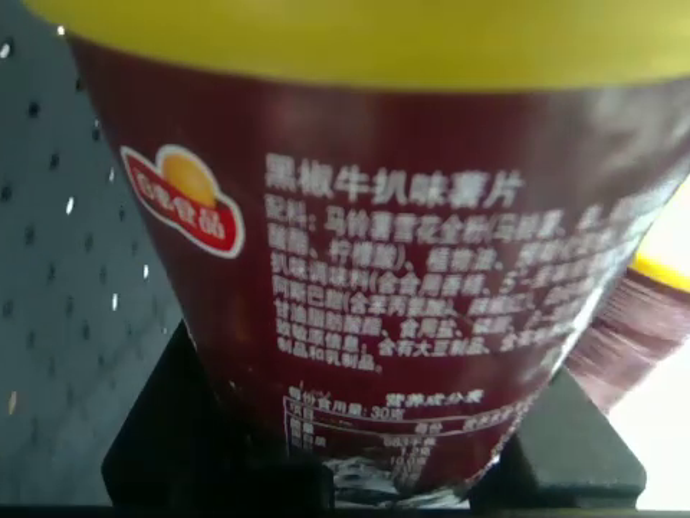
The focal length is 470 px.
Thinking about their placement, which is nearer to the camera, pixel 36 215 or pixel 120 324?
pixel 36 215

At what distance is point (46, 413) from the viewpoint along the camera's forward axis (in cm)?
23.6

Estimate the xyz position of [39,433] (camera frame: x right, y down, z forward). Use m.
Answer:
(-0.163, 0.094, 0.236)

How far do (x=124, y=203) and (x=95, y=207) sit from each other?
2.0 cm

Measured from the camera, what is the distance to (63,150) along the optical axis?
200mm

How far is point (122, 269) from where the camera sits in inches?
10.19

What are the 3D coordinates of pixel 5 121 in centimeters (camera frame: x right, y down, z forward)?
(-13.1, -5.3, 17.1)

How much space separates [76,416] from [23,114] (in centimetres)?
17.3

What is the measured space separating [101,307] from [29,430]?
72 mm

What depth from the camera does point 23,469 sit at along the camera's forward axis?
0.762ft

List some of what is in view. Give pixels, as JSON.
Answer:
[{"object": "can", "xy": [420, 259]}]

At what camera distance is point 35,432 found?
0.232m

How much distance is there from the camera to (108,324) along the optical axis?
0.261m

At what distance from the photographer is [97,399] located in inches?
10.68

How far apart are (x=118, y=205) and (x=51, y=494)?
17.5 centimetres

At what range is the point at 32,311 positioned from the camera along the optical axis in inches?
8.19
